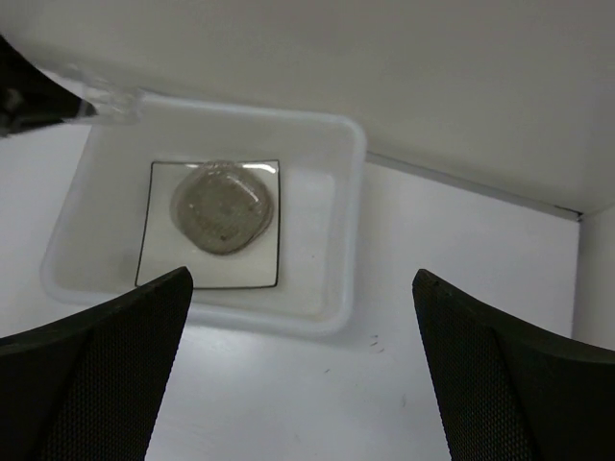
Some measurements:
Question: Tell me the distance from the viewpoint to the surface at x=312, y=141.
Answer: Roughly 58.3 centimeters

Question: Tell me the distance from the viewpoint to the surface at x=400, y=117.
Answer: Roughly 56.9 centimeters

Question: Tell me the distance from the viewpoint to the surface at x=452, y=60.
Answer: Roughly 43.3 centimeters

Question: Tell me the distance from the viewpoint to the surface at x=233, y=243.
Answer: Roughly 58.7 centimeters

